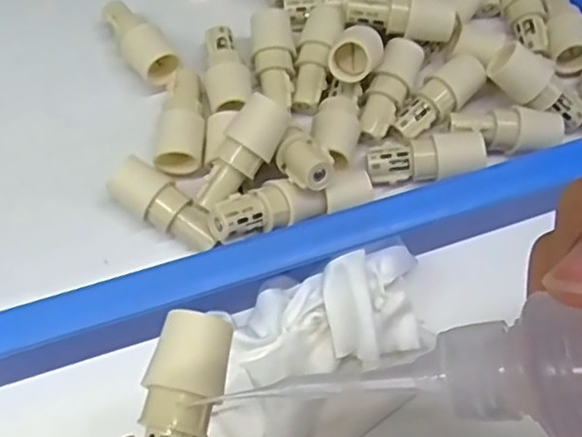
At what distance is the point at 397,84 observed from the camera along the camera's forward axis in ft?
0.997

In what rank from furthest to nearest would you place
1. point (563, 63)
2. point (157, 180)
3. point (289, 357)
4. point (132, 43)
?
point (563, 63), point (132, 43), point (157, 180), point (289, 357)

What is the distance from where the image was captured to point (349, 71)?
29.7cm

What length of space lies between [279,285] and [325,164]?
56 millimetres

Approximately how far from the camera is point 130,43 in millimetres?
302

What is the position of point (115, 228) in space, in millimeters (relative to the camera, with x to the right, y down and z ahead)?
(-81, 5, 283)

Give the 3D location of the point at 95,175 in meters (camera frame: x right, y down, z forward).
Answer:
(-0.094, -0.021, 0.294)

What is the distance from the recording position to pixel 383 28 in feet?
1.018

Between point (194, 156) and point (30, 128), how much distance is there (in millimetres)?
90

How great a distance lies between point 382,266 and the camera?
0.258m

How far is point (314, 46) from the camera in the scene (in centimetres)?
30.8

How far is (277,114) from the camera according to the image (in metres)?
0.267

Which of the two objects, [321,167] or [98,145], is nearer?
[321,167]

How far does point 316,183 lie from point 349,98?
0.203 ft

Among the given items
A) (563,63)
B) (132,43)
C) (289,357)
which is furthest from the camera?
(563,63)

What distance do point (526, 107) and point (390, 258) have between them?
0.113 meters

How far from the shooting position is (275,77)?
305 mm

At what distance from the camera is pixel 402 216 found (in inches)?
10.28

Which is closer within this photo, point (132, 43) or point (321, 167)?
point (321, 167)

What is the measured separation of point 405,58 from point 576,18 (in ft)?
0.331

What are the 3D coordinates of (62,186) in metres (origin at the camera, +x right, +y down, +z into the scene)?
(-0.108, -0.015, 0.291)

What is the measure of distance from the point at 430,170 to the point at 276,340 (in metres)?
0.108

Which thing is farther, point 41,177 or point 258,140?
point 41,177
